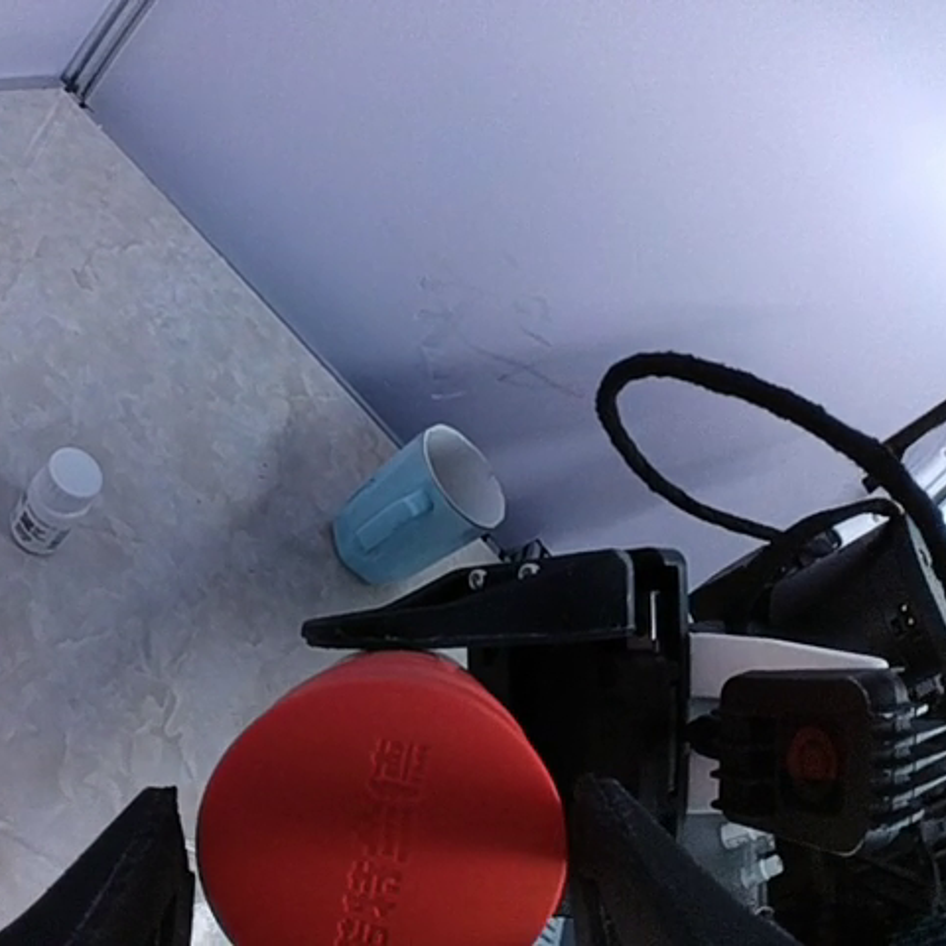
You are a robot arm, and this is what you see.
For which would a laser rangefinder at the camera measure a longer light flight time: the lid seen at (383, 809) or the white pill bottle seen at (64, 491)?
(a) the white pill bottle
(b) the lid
(a) the white pill bottle

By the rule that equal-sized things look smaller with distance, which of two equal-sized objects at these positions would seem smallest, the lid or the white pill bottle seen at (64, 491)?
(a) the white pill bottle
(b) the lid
(a) the white pill bottle

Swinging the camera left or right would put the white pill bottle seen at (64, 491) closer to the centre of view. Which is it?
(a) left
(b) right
(a) left

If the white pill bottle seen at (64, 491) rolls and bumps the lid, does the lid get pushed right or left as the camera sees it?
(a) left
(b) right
(b) right

